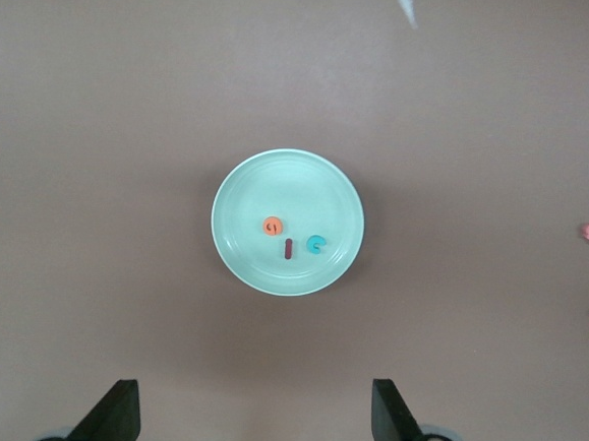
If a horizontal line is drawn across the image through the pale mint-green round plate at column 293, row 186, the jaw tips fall below it.
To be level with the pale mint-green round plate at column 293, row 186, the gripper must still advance 36 cm.
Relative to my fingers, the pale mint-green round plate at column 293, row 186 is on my right.
